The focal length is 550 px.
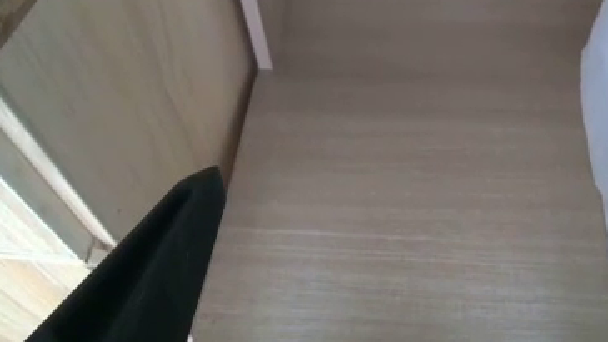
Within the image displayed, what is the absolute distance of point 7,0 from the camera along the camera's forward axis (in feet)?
0.878

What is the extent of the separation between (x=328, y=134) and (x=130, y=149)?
20.7cm

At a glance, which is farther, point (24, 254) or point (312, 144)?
point (312, 144)

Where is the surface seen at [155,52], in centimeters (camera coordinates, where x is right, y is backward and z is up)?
(-9.9, -39.9, 7.9)

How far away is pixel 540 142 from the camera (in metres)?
0.505

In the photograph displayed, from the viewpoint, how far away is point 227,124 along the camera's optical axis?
54.0cm

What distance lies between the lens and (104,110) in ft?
1.126

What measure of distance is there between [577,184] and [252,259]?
29.2 centimetres

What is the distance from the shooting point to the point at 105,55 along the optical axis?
1.123ft

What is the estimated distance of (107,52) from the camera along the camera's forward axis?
1.128 ft

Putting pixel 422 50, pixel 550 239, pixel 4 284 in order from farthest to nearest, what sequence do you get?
pixel 422 50 → pixel 550 239 → pixel 4 284

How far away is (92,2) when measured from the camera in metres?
0.326

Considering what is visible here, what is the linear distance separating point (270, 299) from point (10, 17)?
0.257 meters

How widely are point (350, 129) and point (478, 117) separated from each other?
4.96 inches

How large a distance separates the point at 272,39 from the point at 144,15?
218 mm

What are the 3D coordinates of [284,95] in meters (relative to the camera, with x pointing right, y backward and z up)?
(-0.020, -0.568, 0.073)

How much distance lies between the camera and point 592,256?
0.429m

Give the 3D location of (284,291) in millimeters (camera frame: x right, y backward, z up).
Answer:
(-16, -439, -95)

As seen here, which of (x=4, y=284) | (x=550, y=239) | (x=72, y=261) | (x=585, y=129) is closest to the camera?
(x=72, y=261)

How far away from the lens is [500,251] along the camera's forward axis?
0.440 m

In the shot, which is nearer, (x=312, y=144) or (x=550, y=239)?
(x=550, y=239)

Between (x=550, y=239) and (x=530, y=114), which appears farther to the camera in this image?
(x=530, y=114)

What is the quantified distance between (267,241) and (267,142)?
0.350 ft
